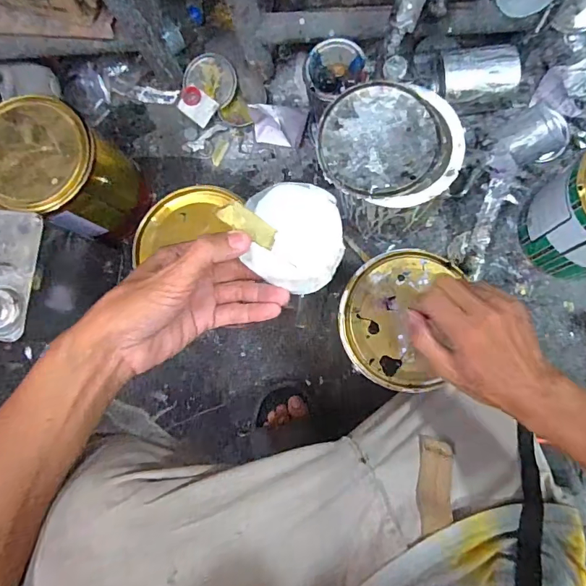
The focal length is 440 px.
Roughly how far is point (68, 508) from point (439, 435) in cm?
36.9

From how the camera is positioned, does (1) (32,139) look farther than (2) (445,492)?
Yes

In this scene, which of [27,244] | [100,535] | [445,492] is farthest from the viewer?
[27,244]

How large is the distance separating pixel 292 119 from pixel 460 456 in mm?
542

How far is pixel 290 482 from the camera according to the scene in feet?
1.28

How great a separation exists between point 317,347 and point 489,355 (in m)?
0.38

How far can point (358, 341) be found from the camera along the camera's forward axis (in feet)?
1.66

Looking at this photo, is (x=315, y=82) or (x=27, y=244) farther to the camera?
(x=315, y=82)

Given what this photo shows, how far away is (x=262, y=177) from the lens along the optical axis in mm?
767

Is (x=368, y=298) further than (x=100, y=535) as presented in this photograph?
Yes

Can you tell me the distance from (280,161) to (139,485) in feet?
1.93

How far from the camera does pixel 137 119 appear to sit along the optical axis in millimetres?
794

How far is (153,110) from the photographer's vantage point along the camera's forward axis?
793 mm

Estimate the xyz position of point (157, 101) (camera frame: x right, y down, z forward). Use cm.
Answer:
(-24.4, -34.7, 79.1)

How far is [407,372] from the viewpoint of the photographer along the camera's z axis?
0.50 meters

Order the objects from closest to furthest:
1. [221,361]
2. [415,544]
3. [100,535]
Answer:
1. [100,535]
2. [415,544]
3. [221,361]

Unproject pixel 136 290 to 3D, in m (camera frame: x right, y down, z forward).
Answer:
(-0.107, -0.002, 0.309)

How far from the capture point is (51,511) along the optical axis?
30.0cm

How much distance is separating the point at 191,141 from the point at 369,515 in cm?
64.7

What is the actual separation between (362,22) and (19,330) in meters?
0.63

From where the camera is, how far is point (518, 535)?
0.46 metres

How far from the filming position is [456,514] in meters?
0.45

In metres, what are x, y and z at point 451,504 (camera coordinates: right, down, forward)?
(0.165, 0.218, 0.459)
